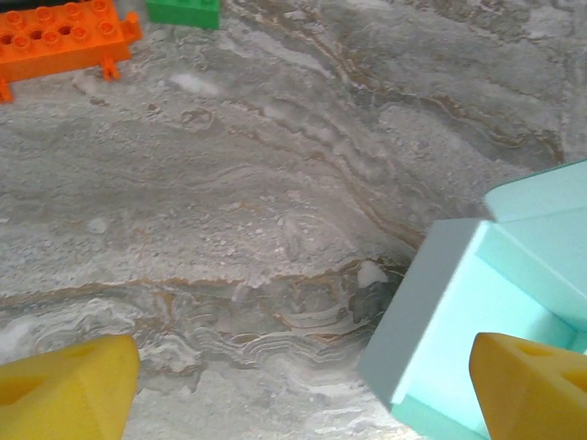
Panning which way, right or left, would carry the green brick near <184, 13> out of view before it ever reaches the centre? right
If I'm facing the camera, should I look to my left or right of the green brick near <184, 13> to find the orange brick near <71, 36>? right
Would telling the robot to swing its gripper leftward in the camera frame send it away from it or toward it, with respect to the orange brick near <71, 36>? toward it
